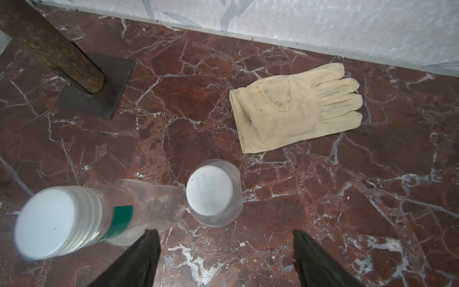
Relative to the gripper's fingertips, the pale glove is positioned 15.6 cm to the right, 0.9 cm up and 25.9 cm forward.
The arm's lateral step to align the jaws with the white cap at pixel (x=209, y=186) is 1.3 cm to the left.
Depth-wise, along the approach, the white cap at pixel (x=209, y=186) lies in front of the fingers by 4.5 cm.
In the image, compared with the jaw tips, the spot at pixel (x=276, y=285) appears lower.
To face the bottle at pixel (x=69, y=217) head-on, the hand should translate 9.6 cm to the left and 0.6 cm up.
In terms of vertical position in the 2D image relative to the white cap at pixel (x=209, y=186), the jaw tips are further down.
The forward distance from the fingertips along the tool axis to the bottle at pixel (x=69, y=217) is 0.7 cm.
